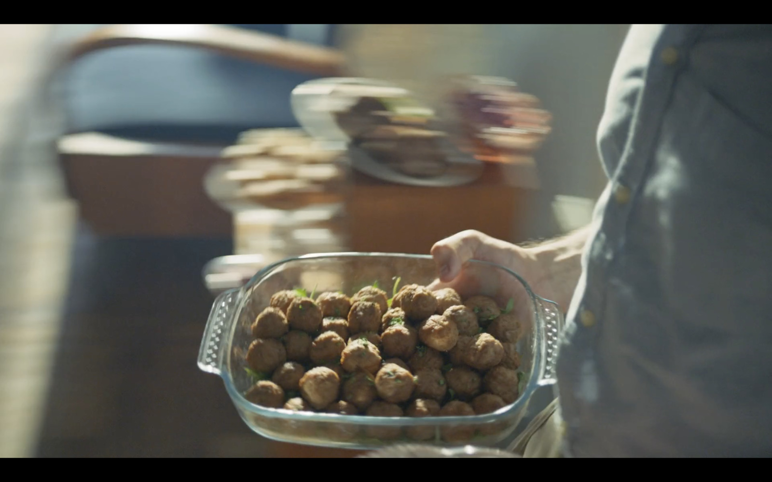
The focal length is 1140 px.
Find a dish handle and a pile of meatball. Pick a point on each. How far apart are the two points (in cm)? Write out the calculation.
Dish handle: at (218, 331), depth ≈ 115.0 cm
Pile of meatball: at (386, 356), depth ≈ 114.0 cm
Difference across the image ≈ 17.1 cm
Depth difference = 115.0 − 114.0 = 1.0 cm
Straight-line distance = √(difference across the image² + depth difference²) = √(17.1² + 1.0²) = 17.1 cm
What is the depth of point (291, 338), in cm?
114.2
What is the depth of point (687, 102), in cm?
95.4
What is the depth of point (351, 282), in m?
1.252
